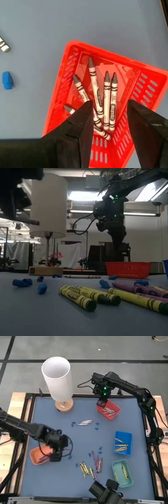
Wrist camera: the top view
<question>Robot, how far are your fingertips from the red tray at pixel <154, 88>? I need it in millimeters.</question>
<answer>Around 86mm.</answer>
